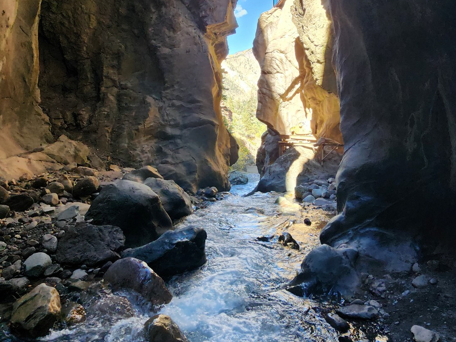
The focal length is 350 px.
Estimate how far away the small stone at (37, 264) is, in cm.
329.5
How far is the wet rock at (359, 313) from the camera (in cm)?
311.9
